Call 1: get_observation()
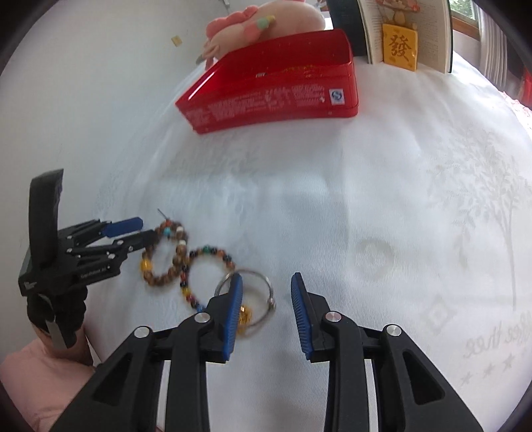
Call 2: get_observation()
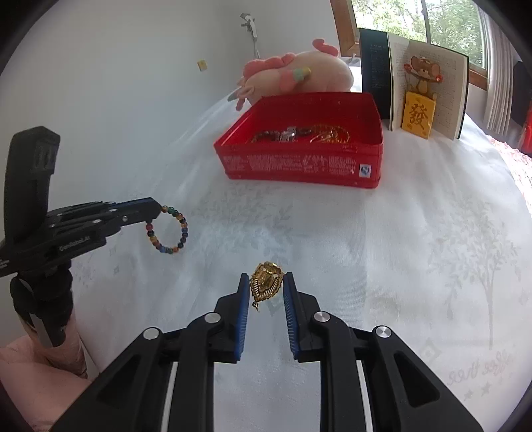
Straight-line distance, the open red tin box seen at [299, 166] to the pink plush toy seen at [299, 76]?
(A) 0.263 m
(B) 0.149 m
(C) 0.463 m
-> (A) 0.263 m
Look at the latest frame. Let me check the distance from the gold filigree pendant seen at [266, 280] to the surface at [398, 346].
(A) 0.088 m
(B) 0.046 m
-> (A) 0.088 m
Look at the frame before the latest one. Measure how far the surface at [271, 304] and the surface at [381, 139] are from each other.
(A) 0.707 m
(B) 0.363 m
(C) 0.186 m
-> (C) 0.186 m
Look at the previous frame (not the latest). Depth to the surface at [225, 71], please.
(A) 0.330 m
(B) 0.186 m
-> (A) 0.330 m
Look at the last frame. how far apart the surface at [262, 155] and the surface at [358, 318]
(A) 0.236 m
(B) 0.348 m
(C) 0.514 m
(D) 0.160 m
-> (A) 0.236 m
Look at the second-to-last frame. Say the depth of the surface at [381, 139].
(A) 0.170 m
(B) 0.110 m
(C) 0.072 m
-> (A) 0.170 m
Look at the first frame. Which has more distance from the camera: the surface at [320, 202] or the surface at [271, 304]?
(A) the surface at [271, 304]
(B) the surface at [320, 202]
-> (B) the surface at [320, 202]
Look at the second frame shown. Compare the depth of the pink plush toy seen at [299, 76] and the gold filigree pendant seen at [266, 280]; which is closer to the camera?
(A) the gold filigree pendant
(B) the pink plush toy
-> (A) the gold filigree pendant
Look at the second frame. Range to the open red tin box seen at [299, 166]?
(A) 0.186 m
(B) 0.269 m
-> (B) 0.269 m
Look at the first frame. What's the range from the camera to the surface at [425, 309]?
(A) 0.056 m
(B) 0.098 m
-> (B) 0.098 m
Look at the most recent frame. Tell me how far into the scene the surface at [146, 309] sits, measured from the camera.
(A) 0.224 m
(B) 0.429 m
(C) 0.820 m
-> (A) 0.224 m
